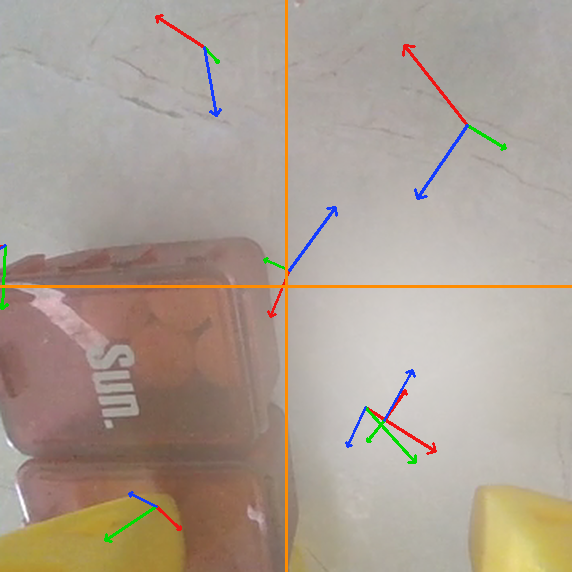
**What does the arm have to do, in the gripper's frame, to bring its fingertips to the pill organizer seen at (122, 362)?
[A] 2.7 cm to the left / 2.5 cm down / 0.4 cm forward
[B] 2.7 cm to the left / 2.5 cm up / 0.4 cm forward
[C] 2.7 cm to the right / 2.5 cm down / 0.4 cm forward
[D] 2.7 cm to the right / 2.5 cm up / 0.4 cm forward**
[B] 2.7 cm to the left / 2.5 cm up / 0.4 cm forward

